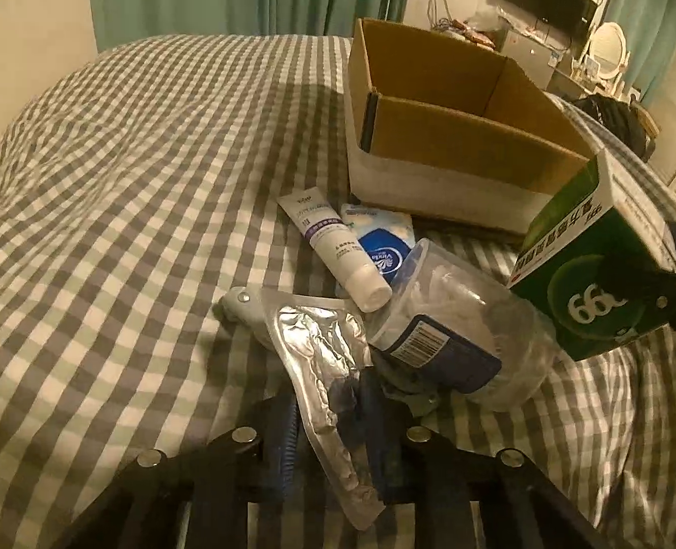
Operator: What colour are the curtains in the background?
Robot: Teal green
Operator: From the camera's point of view, which is nearer: the surface at (220, 192) or the surface at (580, 337)?
Robot: surface at (580, 337)
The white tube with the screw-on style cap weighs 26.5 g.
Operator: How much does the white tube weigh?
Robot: 26.5 g
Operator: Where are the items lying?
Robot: On a bed
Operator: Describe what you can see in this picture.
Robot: A black gripper is at a silver foil packet on a checked cover, near a white tube, a clear plastic tub, a small blue and white packet, a green and white box and an open cardboard box.
Operator: From this vantage point, how far off is the surface at (118, 374)? Measure in cm. Number only.
Robot: 10.7
Operator: Which of the gingham bedspread @ (111, 213) and the silver foil blister pack @ (325, 355) is at the greater distance from the camera?
Robot: gingham bedspread
